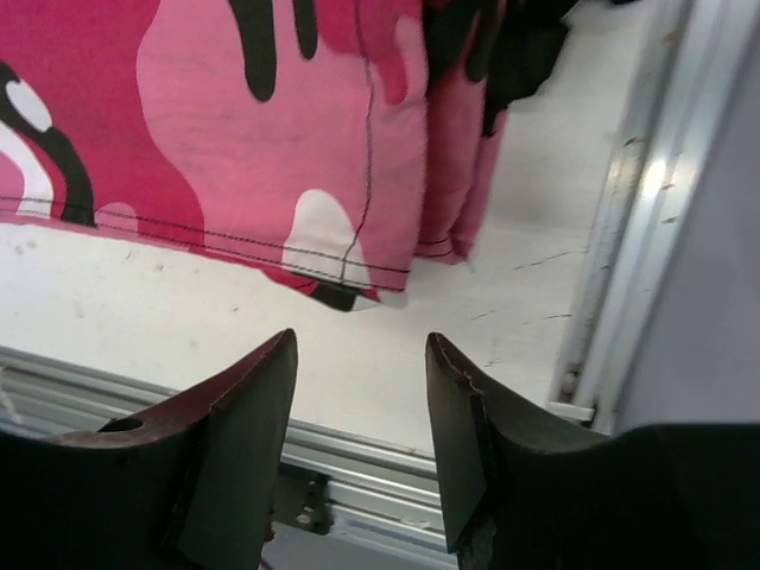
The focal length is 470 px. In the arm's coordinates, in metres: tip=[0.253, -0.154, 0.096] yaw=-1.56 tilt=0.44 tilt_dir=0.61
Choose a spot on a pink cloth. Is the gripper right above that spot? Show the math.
Pink cloth: pixel (244, 131)
Going straight down, the gripper lands at: (395, 274)
Gap right in the image ≈ -0.065 m
Gap up in the image ≈ 0.052 m
Image right, in the arm's axes = (cos(yaw), sin(yaw)) = (cos(-1.56), sin(-1.56)) = (0.011, -1.000)
Image up, in the arm's axes = (-sin(yaw), cos(yaw)) = (1.000, 0.011)
Move = gap right × image right + gap up × image up = -0.065 × (0.011, -1.000) + 0.052 × (1.000, 0.011) = (0.051, 0.066) m
New position = tip + move = (0.253, -0.154) + (0.051, 0.066) = (0.304, -0.088) m
Distance to move = √(0.051² + 0.066²) = 0.083 m
Lined up (within 0.02 m)? 0.083 ≥ 0.02, so no
